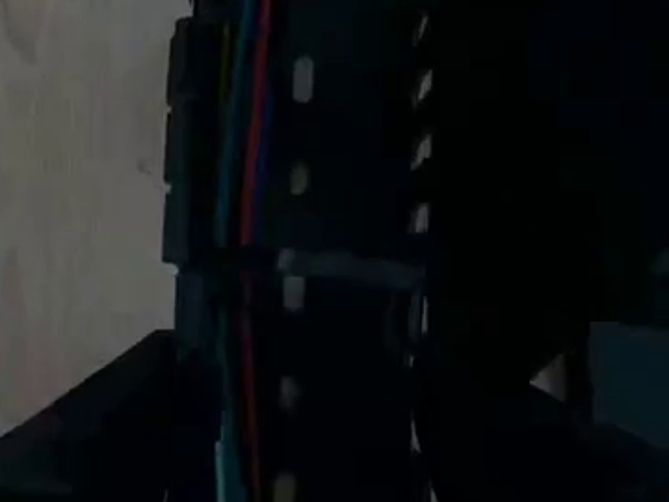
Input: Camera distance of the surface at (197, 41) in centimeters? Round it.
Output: 9
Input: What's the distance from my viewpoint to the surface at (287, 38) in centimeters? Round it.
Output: 9
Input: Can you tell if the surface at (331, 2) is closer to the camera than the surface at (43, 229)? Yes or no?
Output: Yes
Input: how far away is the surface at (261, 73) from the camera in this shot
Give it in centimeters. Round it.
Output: 9
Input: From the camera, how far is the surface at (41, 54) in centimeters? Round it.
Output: 15
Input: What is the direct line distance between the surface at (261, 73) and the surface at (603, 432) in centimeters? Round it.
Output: 7
